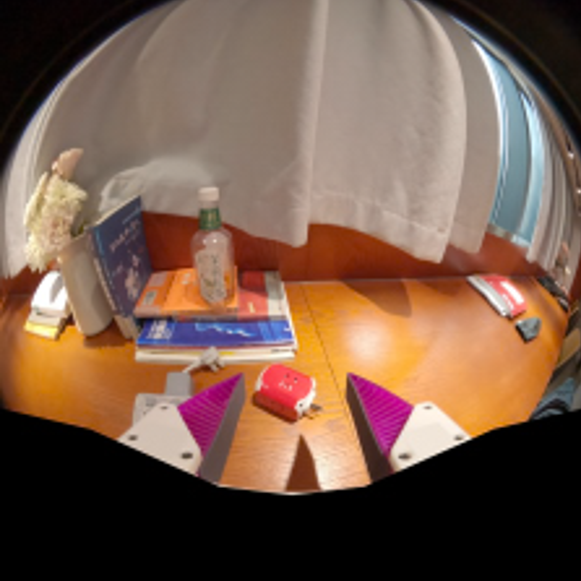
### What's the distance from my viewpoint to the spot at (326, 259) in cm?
54.6 centimeters

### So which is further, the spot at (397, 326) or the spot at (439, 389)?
the spot at (397, 326)

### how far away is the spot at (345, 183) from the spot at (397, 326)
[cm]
32.5 centimeters

